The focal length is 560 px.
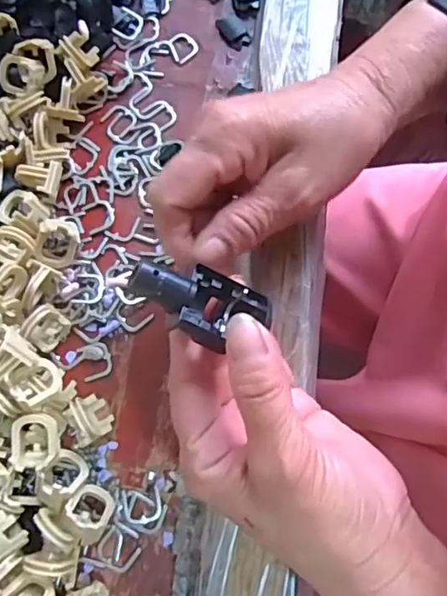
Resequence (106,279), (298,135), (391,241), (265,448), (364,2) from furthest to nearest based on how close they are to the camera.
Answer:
(364,2)
(391,241)
(106,279)
(298,135)
(265,448)

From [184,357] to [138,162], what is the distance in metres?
0.148

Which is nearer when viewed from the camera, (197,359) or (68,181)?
(197,359)

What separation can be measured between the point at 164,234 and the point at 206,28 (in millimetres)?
183

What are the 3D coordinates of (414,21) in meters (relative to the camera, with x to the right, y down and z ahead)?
(0.081, -0.118, 0.241)

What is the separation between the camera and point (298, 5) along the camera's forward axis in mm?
322

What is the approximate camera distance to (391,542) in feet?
0.681

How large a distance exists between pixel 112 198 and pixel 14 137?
0.219 ft

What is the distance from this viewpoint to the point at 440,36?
0.782 ft

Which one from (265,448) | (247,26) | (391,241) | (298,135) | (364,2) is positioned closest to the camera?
(265,448)

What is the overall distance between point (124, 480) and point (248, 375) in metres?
0.127

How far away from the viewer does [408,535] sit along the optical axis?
214 mm

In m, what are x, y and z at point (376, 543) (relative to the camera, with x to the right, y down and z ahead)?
(0.052, 0.084, 0.203)

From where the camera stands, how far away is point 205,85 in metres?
0.334

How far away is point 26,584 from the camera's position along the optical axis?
0.266 m

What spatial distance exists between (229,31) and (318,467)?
26.6cm

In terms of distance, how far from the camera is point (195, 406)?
0.718ft

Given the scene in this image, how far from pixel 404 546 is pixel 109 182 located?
0.229m

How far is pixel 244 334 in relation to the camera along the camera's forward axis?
0.658ft

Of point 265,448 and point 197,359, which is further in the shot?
point 197,359

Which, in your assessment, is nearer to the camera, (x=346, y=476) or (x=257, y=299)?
(x=346, y=476)

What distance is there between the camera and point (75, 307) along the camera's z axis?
0.991ft

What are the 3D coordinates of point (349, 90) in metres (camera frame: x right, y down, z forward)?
(0.050, -0.084, 0.227)
